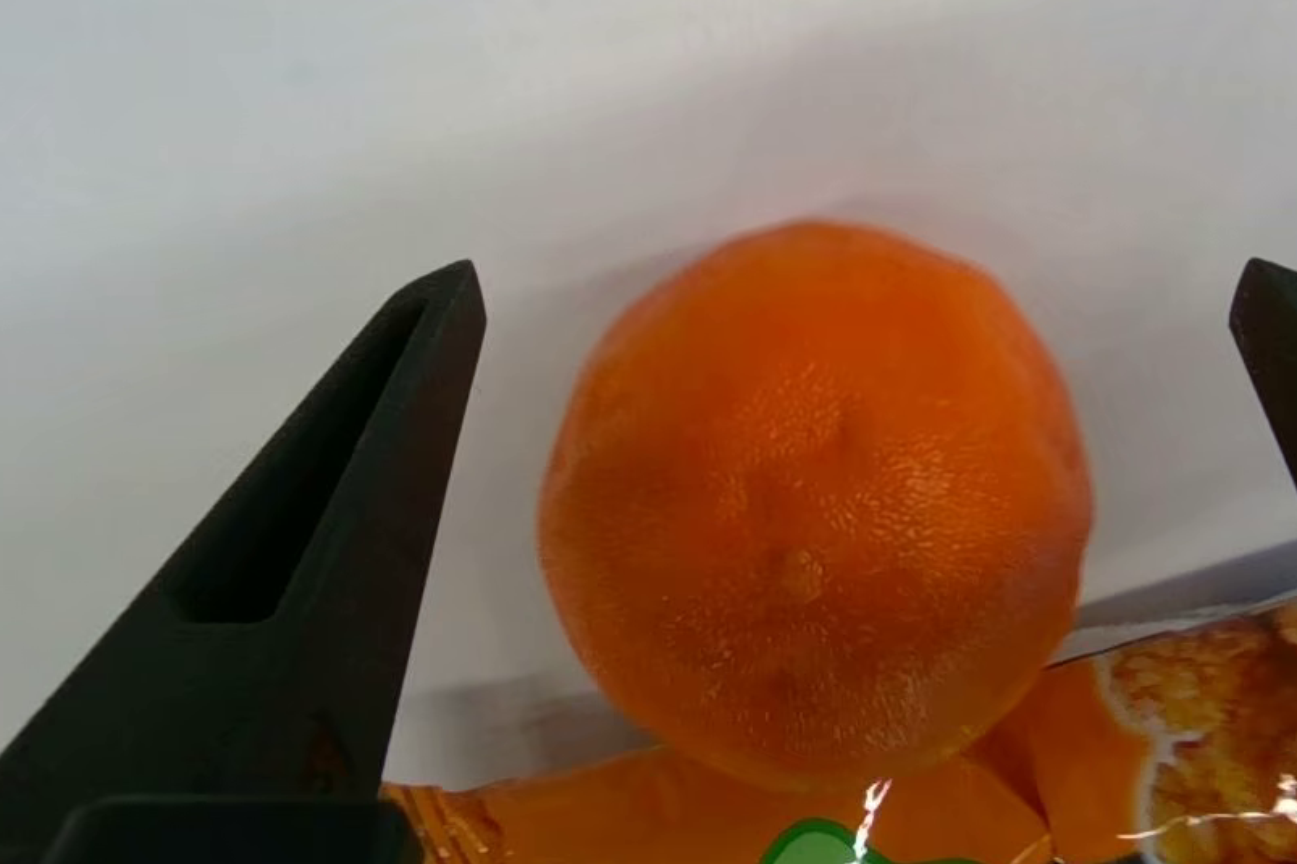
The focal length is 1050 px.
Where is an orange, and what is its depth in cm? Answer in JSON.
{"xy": [818, 499], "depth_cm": 11.4}
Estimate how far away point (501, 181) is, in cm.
17.9
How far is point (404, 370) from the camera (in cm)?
10.3
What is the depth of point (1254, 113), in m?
0.174
